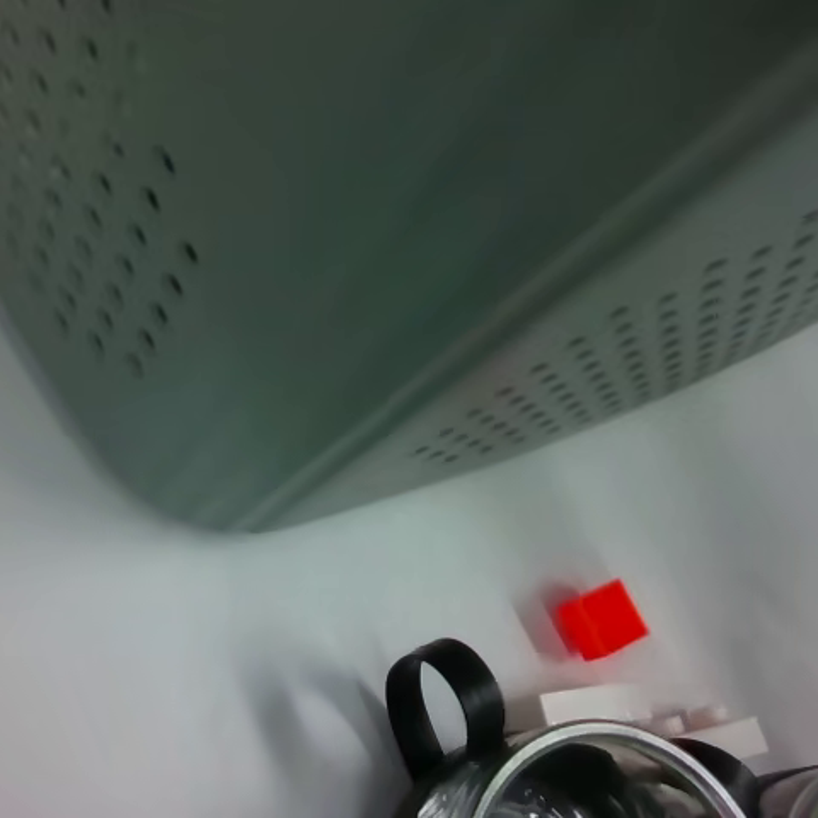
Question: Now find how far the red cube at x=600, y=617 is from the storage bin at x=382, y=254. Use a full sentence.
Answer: Going straight from the storage bin at x=382, y=254 to the red cube at x=600, y=617 covers 16.8 cm.

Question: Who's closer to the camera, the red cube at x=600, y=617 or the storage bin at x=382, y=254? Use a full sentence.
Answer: The nearer to the camera, of the red cube at x=600, y=617 and the storage bin at x=382, y=254, is the storage bin.

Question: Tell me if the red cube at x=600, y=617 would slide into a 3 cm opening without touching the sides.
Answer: Yes

